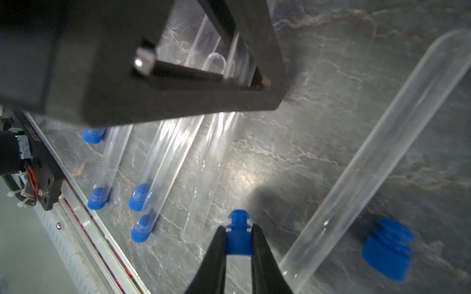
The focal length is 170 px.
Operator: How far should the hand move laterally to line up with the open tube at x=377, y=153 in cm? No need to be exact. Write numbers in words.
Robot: Right: seven centimetres.
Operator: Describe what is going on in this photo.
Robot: A gripper is working above a dark, veined surface with several clear plastic tubes lying on it. Some of the tubes have blue ends, and there are small blue pieces near the gripper and off to the right. A large dark mechanical part fills much of the upper left.
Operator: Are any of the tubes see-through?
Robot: Yes, the tubes are made of clear material.
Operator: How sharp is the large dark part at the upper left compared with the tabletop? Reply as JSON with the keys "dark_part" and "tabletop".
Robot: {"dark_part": "blurry", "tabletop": "sharper"}
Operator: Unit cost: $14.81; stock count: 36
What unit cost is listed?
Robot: The listed unit cost is $14.81.
